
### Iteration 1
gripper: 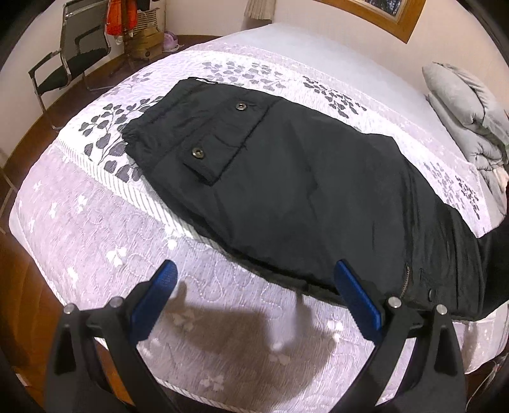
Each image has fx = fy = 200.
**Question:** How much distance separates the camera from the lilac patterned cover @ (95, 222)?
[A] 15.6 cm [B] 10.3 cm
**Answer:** A

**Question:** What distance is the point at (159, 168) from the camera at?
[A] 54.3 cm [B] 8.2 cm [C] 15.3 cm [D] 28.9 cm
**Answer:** C

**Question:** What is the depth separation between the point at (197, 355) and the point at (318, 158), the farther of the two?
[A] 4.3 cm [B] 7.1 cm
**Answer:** B


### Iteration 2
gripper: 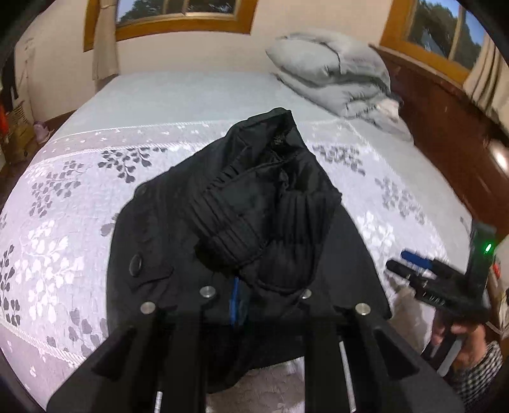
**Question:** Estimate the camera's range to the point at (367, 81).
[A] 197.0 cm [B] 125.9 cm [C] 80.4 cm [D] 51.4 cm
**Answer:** C

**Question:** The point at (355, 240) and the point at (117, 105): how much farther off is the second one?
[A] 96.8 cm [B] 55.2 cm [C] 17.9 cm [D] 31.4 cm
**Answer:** D

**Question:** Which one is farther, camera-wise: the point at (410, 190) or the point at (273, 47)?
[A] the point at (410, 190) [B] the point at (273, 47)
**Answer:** B

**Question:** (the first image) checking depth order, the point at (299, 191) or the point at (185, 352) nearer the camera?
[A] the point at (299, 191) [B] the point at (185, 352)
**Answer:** B

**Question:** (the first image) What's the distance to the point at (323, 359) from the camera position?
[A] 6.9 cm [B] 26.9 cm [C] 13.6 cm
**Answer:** C

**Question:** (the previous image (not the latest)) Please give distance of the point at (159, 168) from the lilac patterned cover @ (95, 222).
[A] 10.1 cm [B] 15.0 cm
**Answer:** A

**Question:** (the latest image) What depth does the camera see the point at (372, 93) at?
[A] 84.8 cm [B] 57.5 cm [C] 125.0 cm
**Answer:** A

